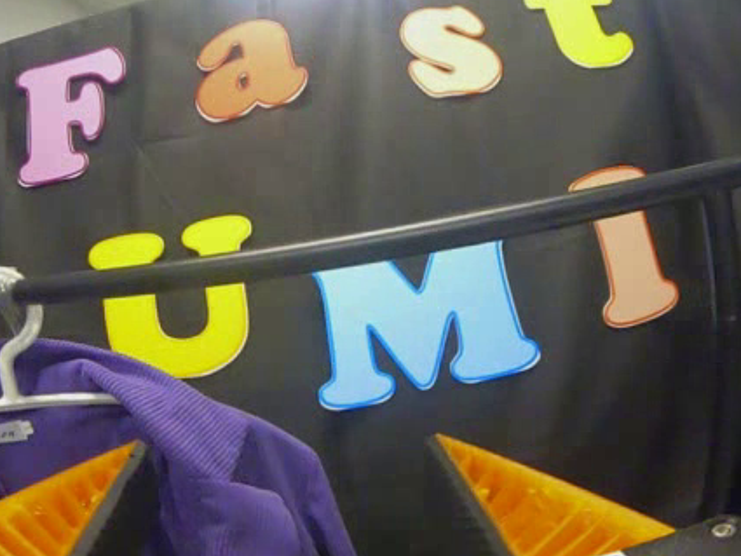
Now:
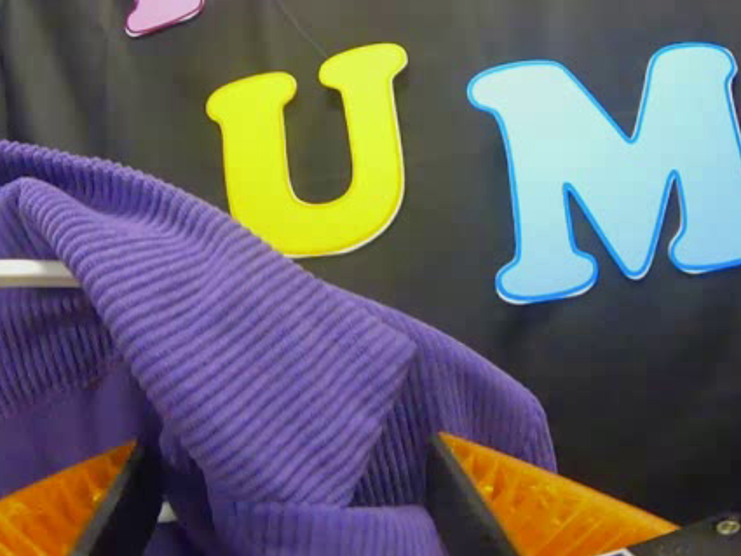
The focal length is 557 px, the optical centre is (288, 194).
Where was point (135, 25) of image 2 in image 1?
[26, 177]
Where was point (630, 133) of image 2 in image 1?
[418, 285]
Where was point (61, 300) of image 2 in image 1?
[104, 408]
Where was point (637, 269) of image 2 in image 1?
[425, 382]
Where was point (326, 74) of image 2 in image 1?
[188, 237]
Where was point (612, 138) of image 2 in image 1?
[405, 289]
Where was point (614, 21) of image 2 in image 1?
[413, 197]
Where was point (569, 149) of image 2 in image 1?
[371, 298]
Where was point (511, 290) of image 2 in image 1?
[330, 400]
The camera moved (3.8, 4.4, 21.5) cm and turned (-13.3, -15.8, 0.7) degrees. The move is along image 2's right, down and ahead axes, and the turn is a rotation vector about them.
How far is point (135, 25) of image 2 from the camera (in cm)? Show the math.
Same point in image 1: (26, 177)
Lens distortion: too large to triangulate
Estimated depth ≈ 91.3 cm
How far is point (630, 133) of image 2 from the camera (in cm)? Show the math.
Same point in image 1: (418, 285)
Lens distortion: too large to triangulate
Estimated depth ≈ 56.9 cm
